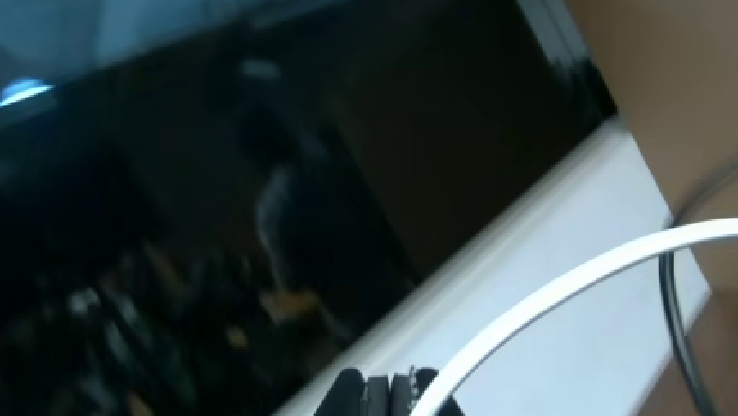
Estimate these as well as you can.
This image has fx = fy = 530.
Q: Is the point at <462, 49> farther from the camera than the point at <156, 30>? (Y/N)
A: Y
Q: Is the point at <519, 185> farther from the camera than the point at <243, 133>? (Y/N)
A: Y
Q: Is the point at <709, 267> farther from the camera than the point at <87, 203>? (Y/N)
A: Y
